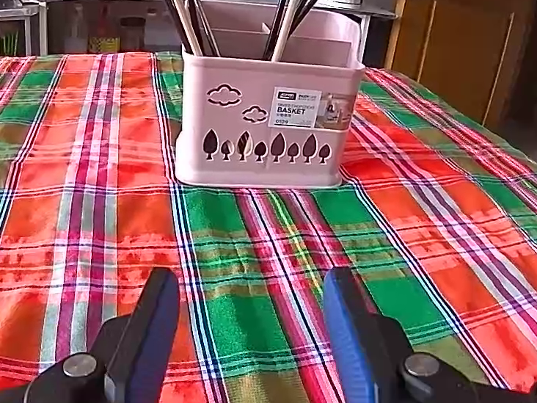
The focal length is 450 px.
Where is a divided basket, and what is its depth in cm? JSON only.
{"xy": [261, 123], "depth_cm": 36.3}
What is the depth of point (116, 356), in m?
0.081
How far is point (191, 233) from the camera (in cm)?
31.5
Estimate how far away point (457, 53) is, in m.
1.614
